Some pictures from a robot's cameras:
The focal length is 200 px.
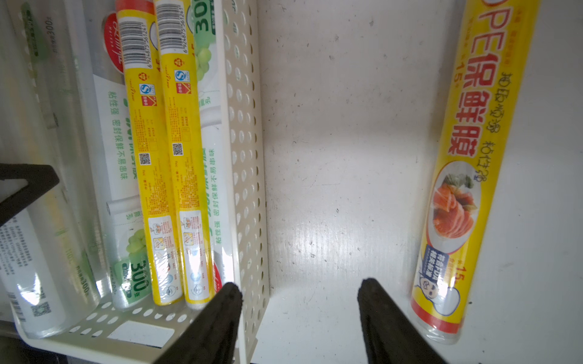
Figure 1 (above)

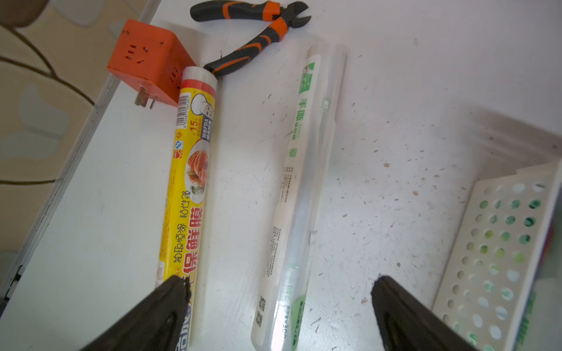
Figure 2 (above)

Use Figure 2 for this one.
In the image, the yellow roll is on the left.
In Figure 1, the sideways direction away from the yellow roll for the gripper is left.
